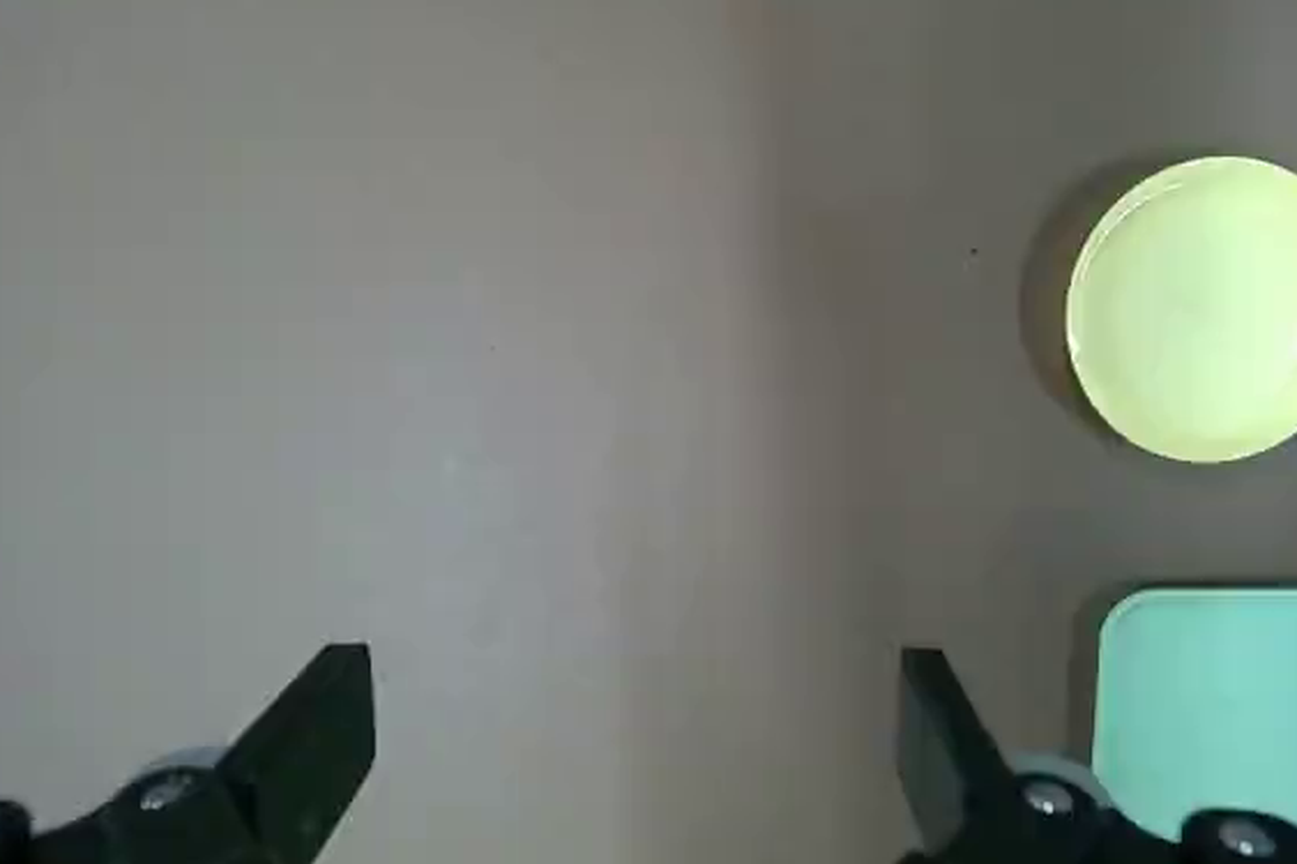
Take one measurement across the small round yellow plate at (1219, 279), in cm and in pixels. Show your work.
Physical size: about 18.7 cm
Edges: (1216, 157), (1216, 461)
Size in the image = 461 - 157 = 304 px
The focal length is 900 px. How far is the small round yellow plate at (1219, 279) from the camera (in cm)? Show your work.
Depth = focal length * physical size / size in the image = 900 * 18.7 / 304 = 55.4 cm
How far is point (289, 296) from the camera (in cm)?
54.4
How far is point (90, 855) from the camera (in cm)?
9.2
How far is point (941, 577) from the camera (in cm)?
57.2
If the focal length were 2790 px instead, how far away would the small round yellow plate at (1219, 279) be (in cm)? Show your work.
Depth = focal length * physical size / size in the image = 2790 * 18.7 / 304 = 171.6 cm
